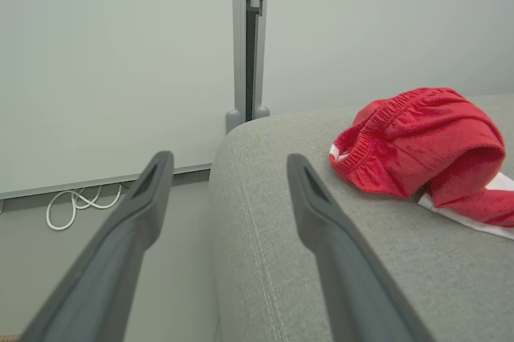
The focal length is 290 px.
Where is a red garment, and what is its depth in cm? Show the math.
Pixel: (422, 138)
Opposite edges: (429, 193), (456, 91)
Span in the image = √((456 - 429)² + (193 - 91)²) = 106 px
Real span ≈ 9.5 cm
Distance = focal length × real span / span in the image = 290 × 9.5 / 106 = 26.0 cm
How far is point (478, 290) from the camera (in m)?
0.198
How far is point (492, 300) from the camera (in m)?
0.191
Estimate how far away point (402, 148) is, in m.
0.254
